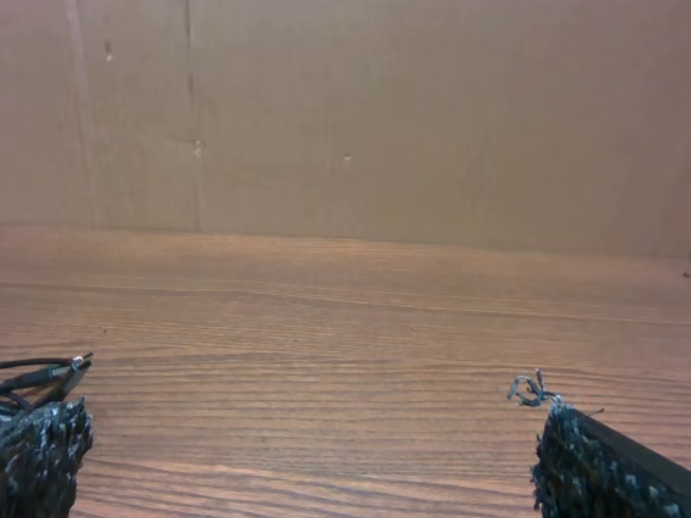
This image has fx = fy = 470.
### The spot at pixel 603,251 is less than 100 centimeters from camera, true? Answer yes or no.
yes

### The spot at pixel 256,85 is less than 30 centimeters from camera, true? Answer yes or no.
no

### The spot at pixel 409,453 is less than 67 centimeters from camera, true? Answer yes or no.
yes

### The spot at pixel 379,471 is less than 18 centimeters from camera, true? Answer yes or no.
no

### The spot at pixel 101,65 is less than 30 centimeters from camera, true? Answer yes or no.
no

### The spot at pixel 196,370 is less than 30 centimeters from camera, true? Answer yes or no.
no

